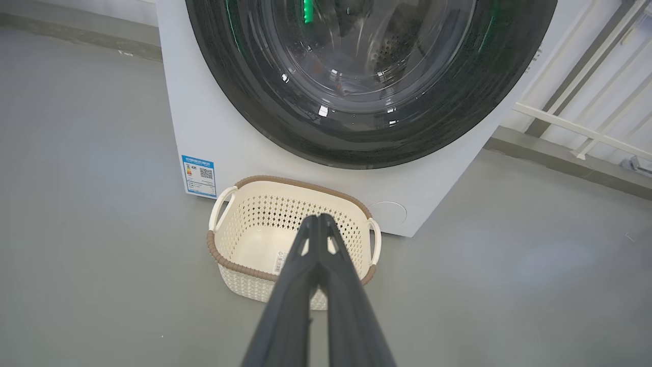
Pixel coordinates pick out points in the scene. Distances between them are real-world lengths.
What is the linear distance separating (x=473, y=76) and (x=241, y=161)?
16.94 inches

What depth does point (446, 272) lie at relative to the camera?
59.9cm

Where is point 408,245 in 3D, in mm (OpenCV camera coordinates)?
(215, 176, 635)

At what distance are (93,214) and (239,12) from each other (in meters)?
0.51

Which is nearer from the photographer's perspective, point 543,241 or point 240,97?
point 240,97

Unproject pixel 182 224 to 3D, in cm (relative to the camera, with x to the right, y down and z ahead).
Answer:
(-31.3, 10.2, 53.6)

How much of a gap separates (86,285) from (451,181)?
70.5cm

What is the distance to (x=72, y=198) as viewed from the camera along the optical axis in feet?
1.69

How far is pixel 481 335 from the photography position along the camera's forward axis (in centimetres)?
49.4

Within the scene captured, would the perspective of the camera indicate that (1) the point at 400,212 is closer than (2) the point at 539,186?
Yes

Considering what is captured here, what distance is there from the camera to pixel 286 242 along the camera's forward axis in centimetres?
56.2

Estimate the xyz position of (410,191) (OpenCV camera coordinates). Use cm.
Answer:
(18.6, 3.0, 53.3)

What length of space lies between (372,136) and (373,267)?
0.715ft

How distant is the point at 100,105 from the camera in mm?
746

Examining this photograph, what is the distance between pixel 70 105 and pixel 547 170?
1.94m

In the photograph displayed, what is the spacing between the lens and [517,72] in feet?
1.08

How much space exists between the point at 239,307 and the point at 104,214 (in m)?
0.36

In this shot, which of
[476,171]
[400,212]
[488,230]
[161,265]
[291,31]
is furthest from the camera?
[476,171]

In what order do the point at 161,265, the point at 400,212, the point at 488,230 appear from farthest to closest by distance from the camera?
1. the point at 488,230
2. the point at 400,212
3. the point at 161,265

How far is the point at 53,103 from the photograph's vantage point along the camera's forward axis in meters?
0.70

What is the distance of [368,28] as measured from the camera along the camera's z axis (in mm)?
356

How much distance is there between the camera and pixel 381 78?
39.7 cm
